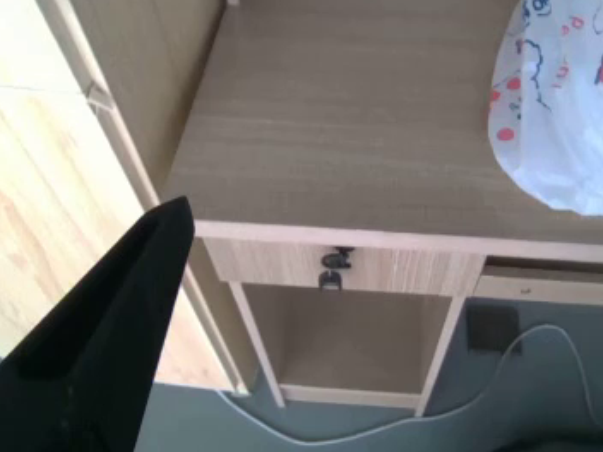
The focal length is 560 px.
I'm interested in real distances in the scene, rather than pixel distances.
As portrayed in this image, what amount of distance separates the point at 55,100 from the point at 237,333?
0.573 meters

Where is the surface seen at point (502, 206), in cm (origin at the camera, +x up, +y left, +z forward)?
(1.8, -19.0, 52.7)

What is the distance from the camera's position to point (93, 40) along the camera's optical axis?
18.31 inches

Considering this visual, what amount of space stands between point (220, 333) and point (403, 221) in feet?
1.499

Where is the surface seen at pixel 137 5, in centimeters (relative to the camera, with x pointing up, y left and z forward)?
(19.7, 14.6, 52.9)

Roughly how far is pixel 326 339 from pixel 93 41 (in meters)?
0.755

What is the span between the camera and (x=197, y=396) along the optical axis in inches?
46.14

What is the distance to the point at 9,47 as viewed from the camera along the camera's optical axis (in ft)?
1.483

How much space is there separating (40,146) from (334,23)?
362 mm

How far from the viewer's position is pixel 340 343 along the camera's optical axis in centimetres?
108.7

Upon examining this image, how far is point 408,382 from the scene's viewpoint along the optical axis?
1.039m

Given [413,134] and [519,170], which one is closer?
[519,170]

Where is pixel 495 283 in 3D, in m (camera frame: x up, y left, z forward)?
(-0.064, -0.212, 0.608)

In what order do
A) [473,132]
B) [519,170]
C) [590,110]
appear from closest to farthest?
[590,110] → [519,170] → [473,132]

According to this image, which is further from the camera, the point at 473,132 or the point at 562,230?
the point at 473,132

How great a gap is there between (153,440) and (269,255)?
0.708m

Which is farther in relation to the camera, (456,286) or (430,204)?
(456,286)

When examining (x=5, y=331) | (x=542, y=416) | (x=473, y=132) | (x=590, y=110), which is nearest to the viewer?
(x=590, y=110)

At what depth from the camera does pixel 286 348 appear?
3.550ft

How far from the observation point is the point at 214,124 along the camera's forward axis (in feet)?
1.993

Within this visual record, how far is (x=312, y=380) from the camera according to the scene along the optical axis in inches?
41.34

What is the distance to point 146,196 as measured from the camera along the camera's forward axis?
606 mm

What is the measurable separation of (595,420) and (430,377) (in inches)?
16.88
